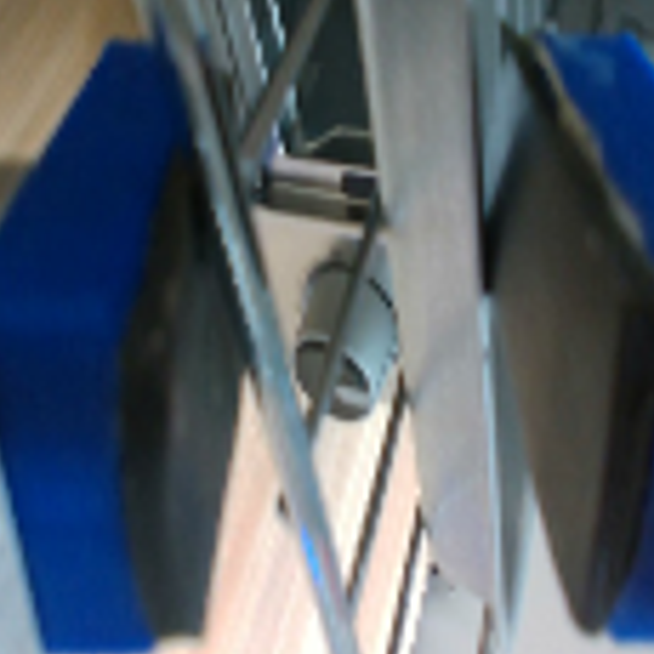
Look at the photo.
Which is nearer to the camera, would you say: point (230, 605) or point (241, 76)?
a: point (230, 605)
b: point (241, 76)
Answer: b
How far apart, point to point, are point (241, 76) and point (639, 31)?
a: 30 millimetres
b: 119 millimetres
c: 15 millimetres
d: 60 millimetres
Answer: b
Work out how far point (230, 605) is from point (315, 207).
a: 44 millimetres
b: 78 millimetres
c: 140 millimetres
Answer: c
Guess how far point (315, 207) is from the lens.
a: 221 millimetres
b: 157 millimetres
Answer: a
